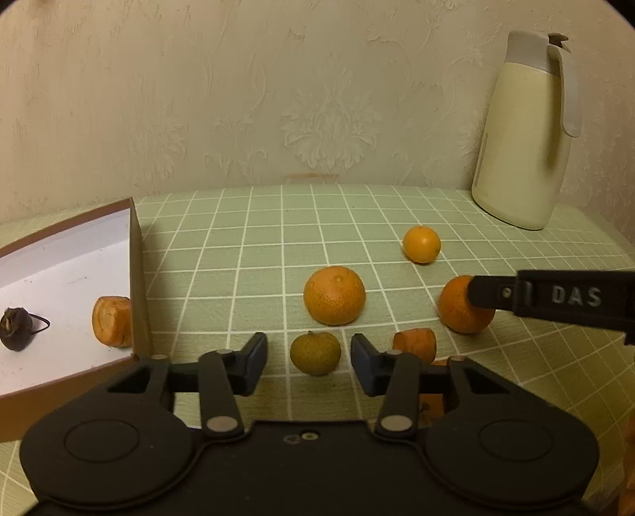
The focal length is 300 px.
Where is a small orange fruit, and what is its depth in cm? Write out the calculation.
Position in the image: (333, 291)
Edge pixels: (305, 303), (364, 288)
Size in pixels = sqrt((364 - 305)^2 + (303 - 288)^2) = 61 px
True size: about 3.9 cm
Depth = focal length * true size / size in pixels = 300 * 3.9 / 61 = 19.2 cm
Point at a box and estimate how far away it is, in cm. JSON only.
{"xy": [84, 258], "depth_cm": 24.3}
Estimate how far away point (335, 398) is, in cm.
15.2
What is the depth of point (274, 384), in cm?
15.8
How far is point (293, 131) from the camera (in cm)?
36.1
